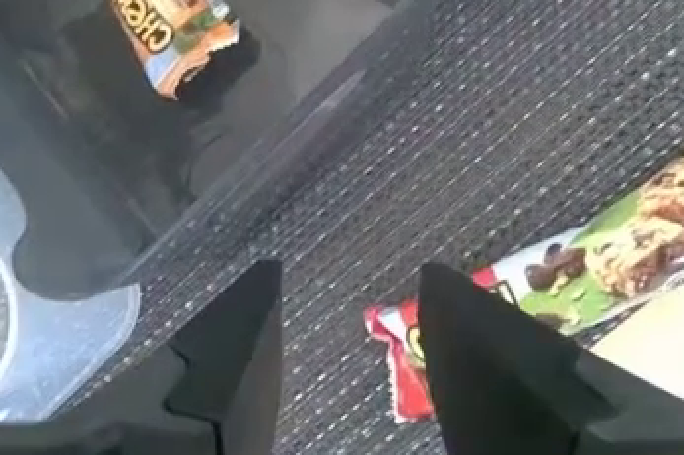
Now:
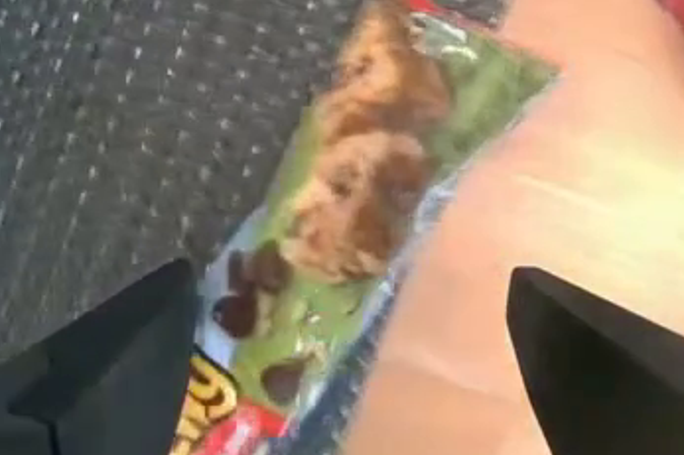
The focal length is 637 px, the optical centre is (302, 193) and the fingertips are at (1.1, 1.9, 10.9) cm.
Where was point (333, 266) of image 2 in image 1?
[609, 281]
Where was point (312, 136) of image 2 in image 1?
[633, 205]
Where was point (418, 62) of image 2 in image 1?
out of view
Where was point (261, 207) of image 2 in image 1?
[578, 227]
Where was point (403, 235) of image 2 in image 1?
[655, 286]
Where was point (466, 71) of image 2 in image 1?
out of view
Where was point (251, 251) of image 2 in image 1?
[566, 248]
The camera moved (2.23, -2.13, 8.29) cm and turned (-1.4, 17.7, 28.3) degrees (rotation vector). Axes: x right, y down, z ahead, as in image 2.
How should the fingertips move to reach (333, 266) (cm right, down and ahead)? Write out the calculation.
In image 1: (609, 281)
Lens distortion: small
Without the rotation = (609, 281) rotated by (1.4, -17.7, -28.3) degrees = (399, 162)
Disparity in y = 162 - 266 = -104 px
Pixels from centre = 162 - 193 = -31 px
Depth = (focal length * move down - pixels from centre * move ahead) / disparity = (637 * (-2.13) - (-31) * 8.29) / (-104) = (-1356.81 - (-256.99)) / (-104) = -1099.82 / (-104) = 10.6 cm
Right of the camera = (x - centre x) * depth / focal length = (333 - 302) * 10.6 / 637 = 0.5 cm
Down from the camera = (y - centre y) * depth / focal length = (266 - 193) * 10.6 / 637 = 1.2 cm
From the fingertips = (right, down, depth) - fingertips = (0.5, 1.2, 10.6) - (1.1, 1.9, 10.9) = (-0.6, -0.7, -0.3) cm
If I closed now, would that point be between the fingertips? yes
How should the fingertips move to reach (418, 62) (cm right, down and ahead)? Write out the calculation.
In image 1: out of view, so can't triangulate
Depth ≈ 11.2 cm
Right of the camera = (x - centre x) * depth / focal length = (418 - 302) * 11.2 / 637 = 2.0 cm
Down from the camera = (y - centre y) * depth / focal length = (62 - 193) * 11.2 / 637 = -2.3 cm
From the fingertips = (right, down, depth) - fingertips = (2.0, -2.3, 11.2) - (1.1, 1.9, 10.9) = (0.9, -4.2, 0.3) cm
If I closed now, would that point be between the fingertips? no
